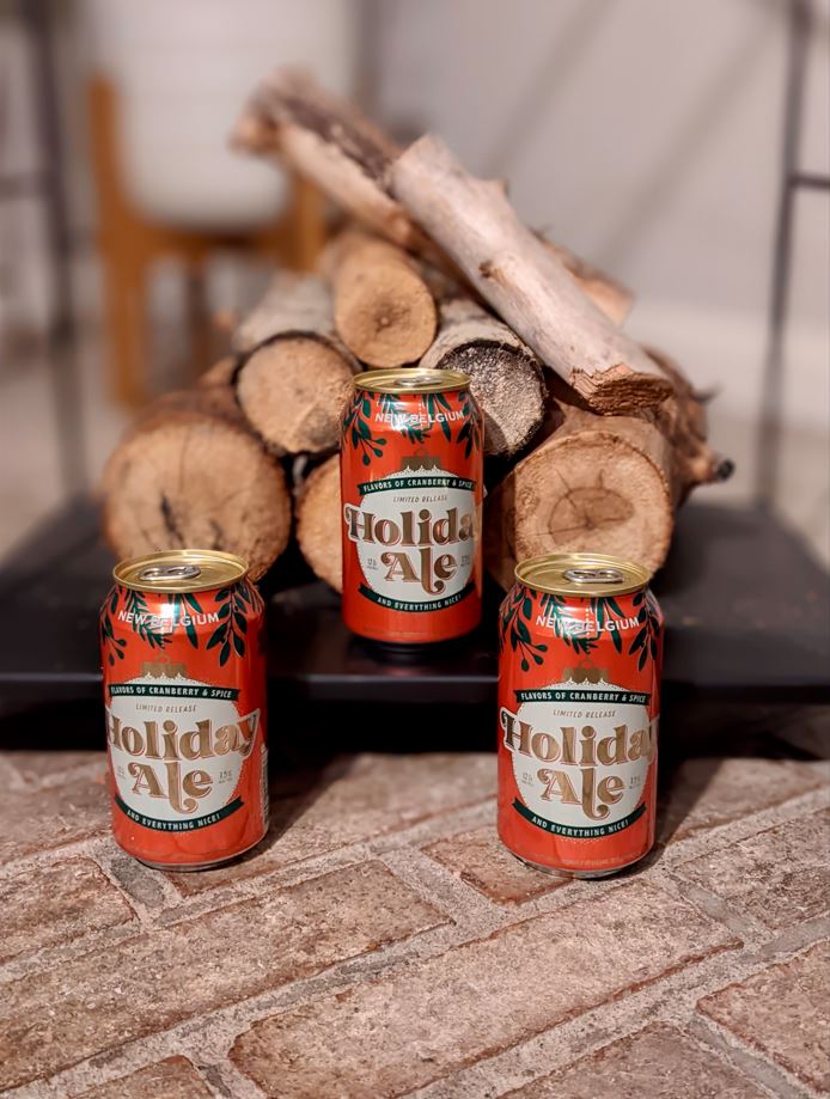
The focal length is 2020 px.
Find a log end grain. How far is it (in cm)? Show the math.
Location: (196, 492)
Endpoints: (105, 475), (290, 508)
Span in pixels = √((290 - 105)² + (508 - 475)²) = 188 px
Actual span ≈ 8.3 cm
Depth = focal length × actual span / span in pixels = 2020 × 8.3 / 188 = 89.2 cm
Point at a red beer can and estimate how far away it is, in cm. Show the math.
Location: (578, 714)
Endpoints: (575, 877), (580, 554)
Span in pixels = √((580 - 575)² + (877 - 554)²) = 323 px
Actual span ≈ 12.2 cm
Depth = focal length × actual span / span in pixels = 2020 × 12.2 / 323 = 76.3 cm
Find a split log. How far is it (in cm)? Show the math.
Location: (364, 170)
Endpoints: (249, 102), (622, 317)
Span in pixels = √((622 - 249)² + (317 - 102)²) = 431 px
Actual span ≈ 21.8 cm
Depth = focal length × actual span / span in pixels = 2020 × 21.8 / 431 = 102.2 cm
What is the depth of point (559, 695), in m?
0.752
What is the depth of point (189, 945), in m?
0.747
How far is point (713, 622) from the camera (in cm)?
90.3
